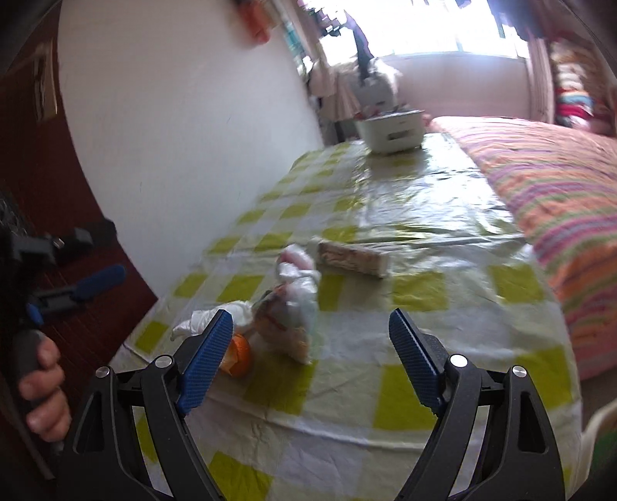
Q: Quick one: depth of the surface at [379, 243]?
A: 30.6 centimetres
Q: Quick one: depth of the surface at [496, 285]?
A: 18.4 centimetres
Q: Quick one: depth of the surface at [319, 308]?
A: 24.5 centimetres
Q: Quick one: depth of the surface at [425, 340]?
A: 8.3 centimetres
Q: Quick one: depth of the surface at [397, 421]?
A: 12.7 centimetres
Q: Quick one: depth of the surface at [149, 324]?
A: 29.9 centimetres
